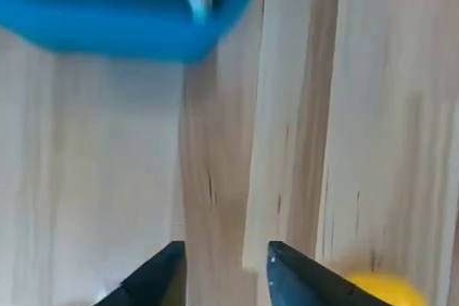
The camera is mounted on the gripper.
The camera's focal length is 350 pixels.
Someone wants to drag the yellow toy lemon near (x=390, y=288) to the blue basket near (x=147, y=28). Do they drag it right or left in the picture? Left.
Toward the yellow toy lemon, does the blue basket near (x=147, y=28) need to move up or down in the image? Down.
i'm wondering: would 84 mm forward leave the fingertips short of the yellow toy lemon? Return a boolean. False
